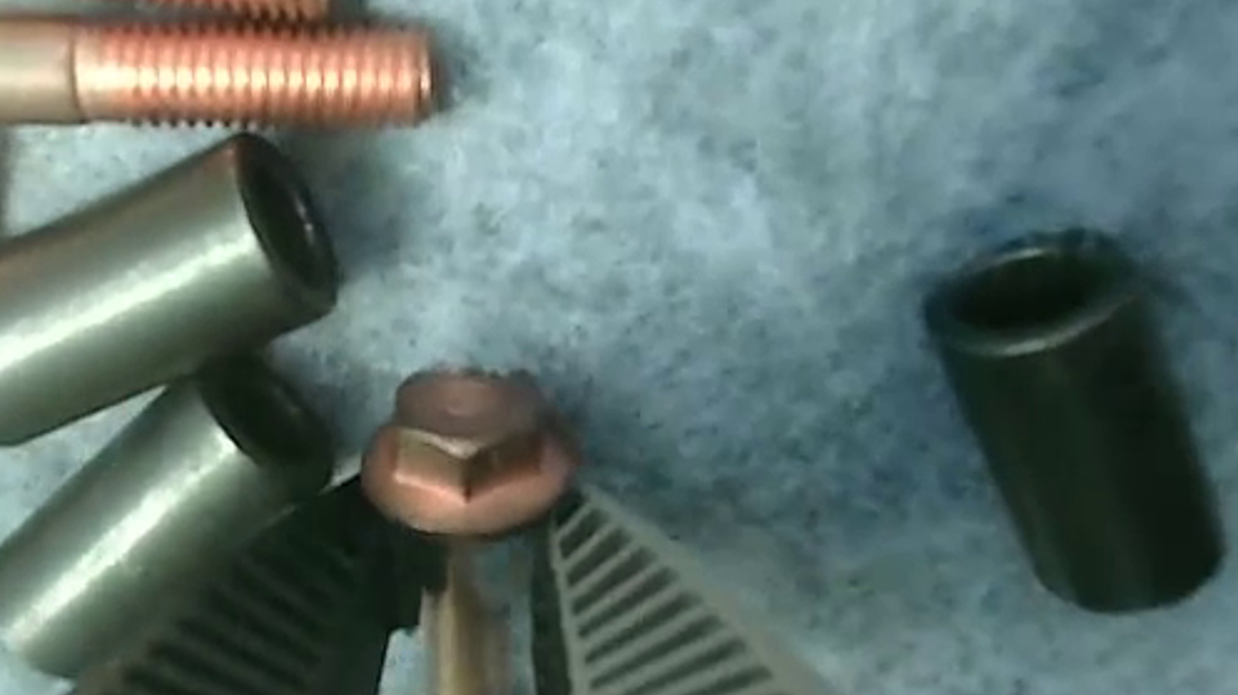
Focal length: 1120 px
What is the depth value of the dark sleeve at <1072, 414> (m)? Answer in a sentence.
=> The distance between the lens and the dark sleeve at <1072, 414> is 0.101 m.
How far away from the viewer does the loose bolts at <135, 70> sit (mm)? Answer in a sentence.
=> The z-distance from the camera to the loose bolts at <135, 70> is 99 mm.
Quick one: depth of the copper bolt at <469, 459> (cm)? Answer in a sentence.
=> The copper bolt at <469, 459> lies at roughly 10.5 cm from the camera.
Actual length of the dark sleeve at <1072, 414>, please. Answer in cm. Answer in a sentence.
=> Based on the photo, the length of the dark sleeve at <1072, 414> is estimated at 3.8 cm.
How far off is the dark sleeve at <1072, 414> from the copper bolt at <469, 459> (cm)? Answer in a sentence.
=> The copper bolt at <469, 459> and the dark sleeve at <1072, 414> sit about 5.4 cm from each other.
